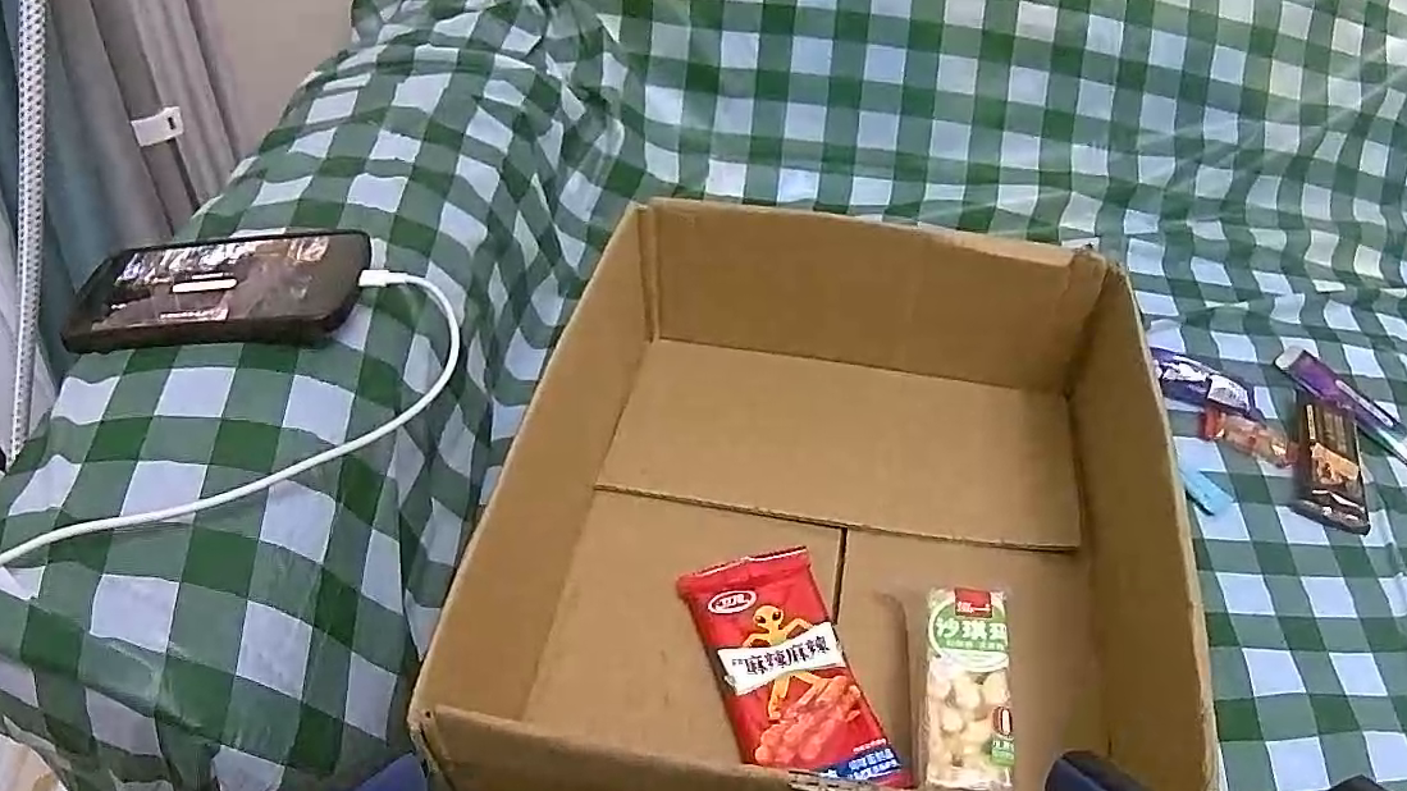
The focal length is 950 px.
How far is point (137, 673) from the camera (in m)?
0.289
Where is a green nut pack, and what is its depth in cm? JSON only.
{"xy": [971, 691], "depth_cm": 39.7}
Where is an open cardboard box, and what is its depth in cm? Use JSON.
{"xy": [1141, 493], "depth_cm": 41.7}
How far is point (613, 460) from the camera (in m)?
0.521
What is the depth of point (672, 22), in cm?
70.3
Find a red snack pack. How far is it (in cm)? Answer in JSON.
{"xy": [798, 672], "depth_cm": 42.5}
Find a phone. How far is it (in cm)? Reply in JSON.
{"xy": [219, 291], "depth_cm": 40.2}
